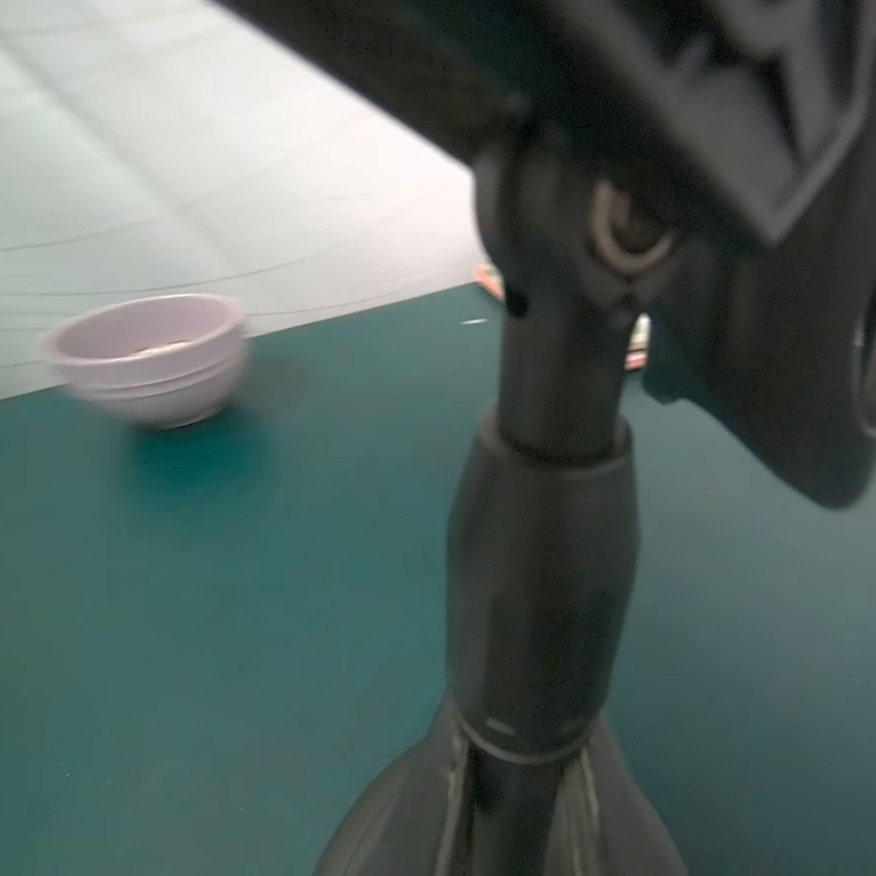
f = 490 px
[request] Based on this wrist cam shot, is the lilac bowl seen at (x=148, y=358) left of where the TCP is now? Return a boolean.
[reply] True
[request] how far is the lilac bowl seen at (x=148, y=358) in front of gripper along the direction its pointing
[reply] 23.7 cm.
